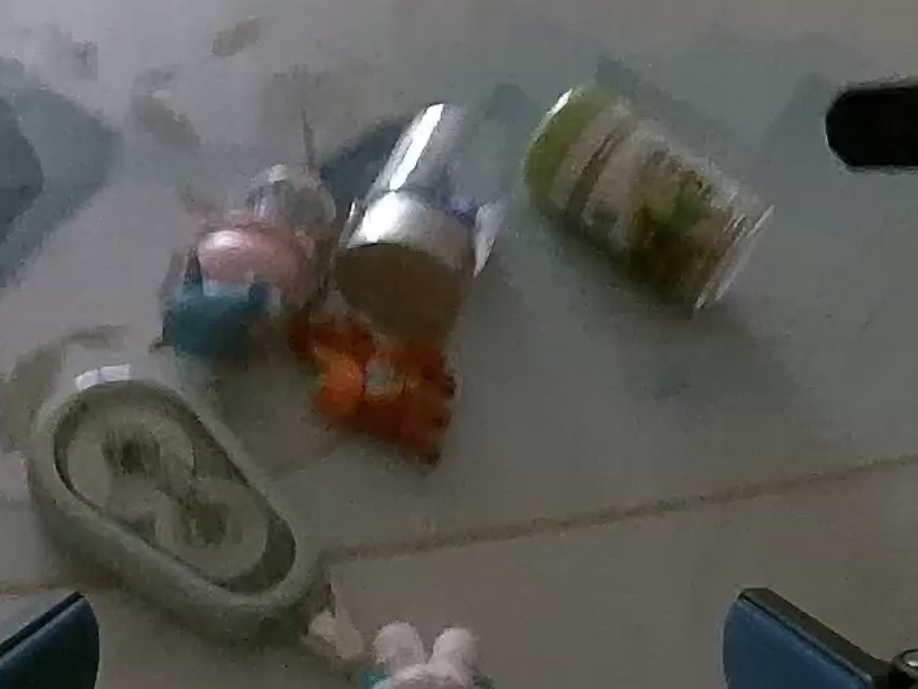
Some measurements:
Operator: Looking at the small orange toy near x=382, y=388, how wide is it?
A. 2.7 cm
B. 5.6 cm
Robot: A
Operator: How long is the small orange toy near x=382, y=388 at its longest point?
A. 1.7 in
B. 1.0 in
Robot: A
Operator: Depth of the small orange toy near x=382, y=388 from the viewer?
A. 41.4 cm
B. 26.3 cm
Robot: B
